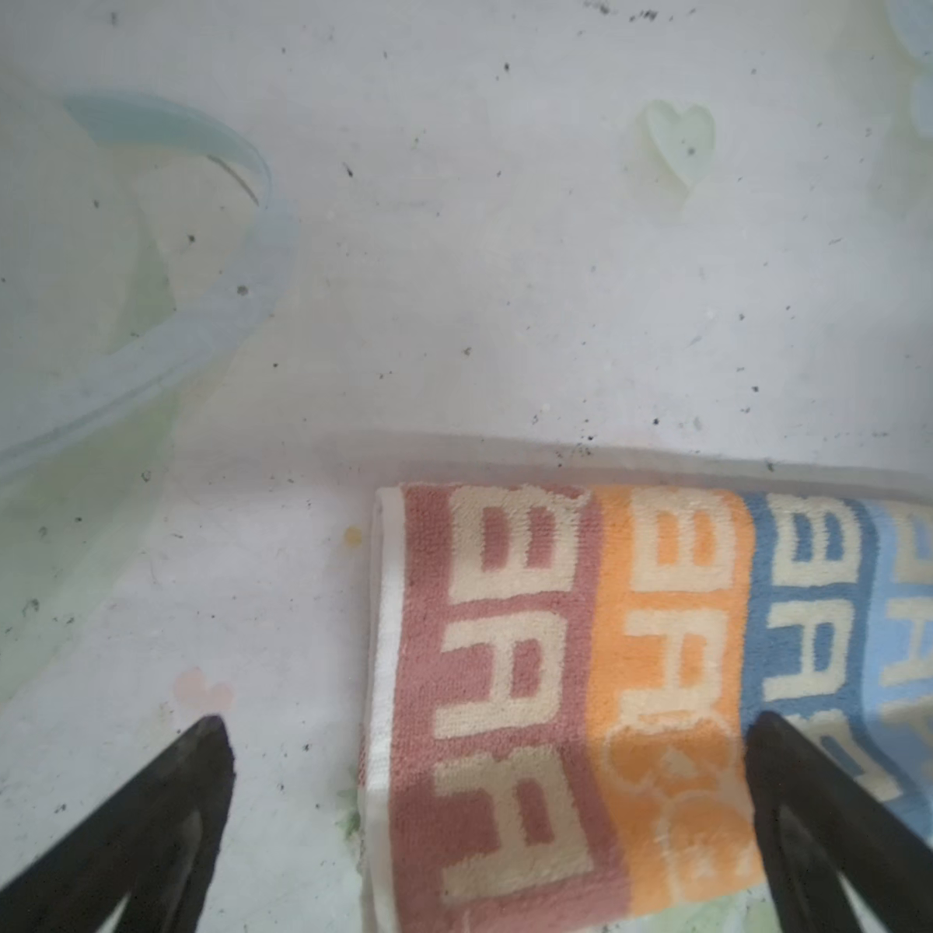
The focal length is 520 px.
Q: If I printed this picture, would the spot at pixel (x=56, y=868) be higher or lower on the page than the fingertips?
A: lower
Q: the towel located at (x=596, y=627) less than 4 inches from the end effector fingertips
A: yes
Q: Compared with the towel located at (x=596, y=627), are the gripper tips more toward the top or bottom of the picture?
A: bottom
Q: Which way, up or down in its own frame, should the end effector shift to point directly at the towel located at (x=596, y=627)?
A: down
